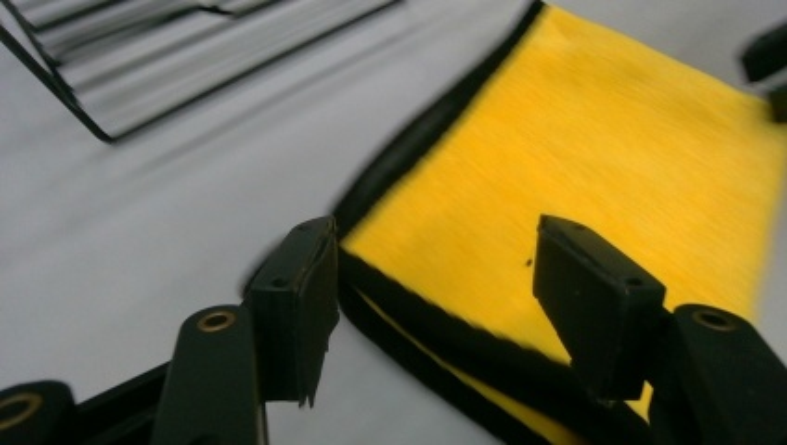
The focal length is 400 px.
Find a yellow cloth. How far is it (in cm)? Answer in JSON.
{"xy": [606, 139], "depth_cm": 19.9}
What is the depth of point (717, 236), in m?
0.176
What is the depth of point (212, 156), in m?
0.198
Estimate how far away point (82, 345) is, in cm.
15.2
